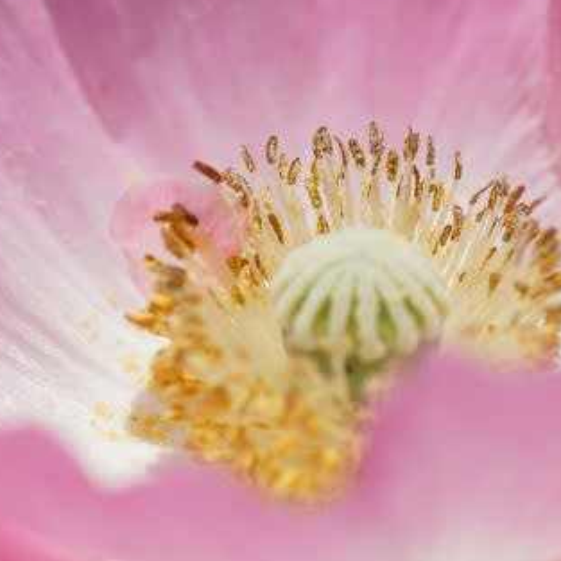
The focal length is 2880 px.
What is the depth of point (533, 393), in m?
0.139
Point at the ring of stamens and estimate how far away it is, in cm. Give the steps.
Pixel: (337, 300)
Edge pixels: (133, 414), (538, 203)
Size in pixels = sqrt((538 - 133)**2 + (414 - 203)**2) = 457 px
Actual size ~ 3.0 cm
Distance = focal length * actual size / size in pixels = 2880 * 3.0 / 457 = 18.9 cm
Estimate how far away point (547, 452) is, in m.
0.142
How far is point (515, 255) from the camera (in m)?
0.195
